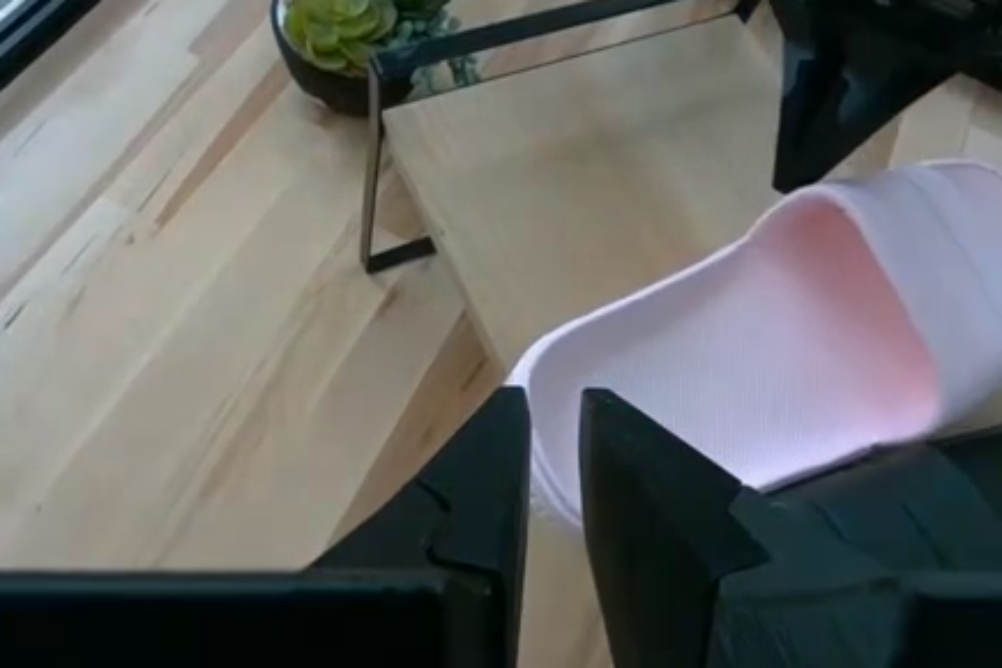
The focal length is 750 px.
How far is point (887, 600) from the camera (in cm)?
3.8
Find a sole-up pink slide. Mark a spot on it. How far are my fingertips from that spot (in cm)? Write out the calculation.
Where the fingertips would meet: pixel (567, 427), depth: about 11.0 cm
Sole-up pink slide: pixel (828, 339), depth: about 27.3 cm
Forward = object depth - fingertip depth = 27.3 - 11.0 = 16.3 cm
Right of the fingertips: about 11.1 cm
Down from the fingertips: about -0.3 cm
Distance = sqrt(forward^2 + right^2 + down^2) = sqrt(16.3^2 + 11.1^2 + (-0.3)^2) = 19.7 cm
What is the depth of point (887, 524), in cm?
22.7
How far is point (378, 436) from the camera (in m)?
0.42
